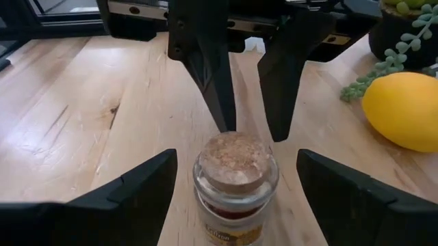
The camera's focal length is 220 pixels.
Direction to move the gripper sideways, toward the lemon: right.
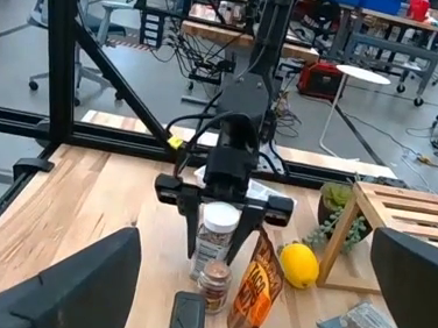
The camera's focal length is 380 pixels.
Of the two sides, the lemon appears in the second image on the right.
